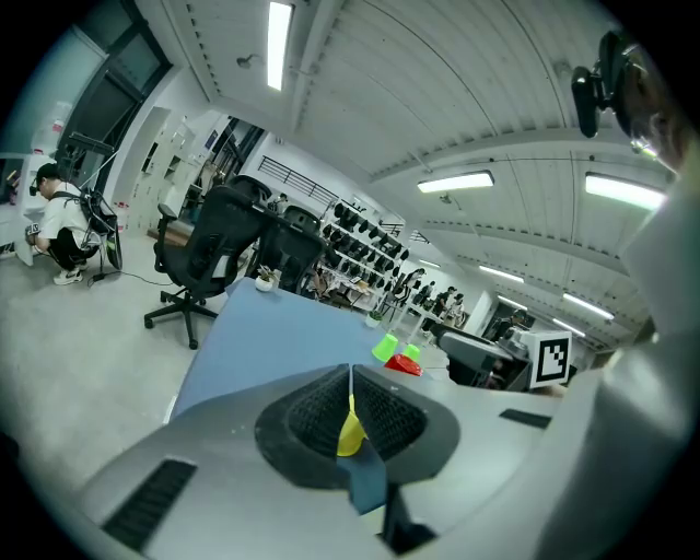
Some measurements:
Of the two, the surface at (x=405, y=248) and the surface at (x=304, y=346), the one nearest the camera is the surface at (x=304, y=346).
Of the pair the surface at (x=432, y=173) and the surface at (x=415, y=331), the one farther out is the surface at (x=415, y=331).
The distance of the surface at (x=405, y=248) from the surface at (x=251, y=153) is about 7.01 metres.
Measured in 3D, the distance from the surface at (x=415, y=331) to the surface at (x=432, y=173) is 2.95 metres.
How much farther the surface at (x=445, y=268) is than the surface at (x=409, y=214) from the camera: 0.90 metres.
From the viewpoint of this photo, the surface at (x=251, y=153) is 5.08 metres away.
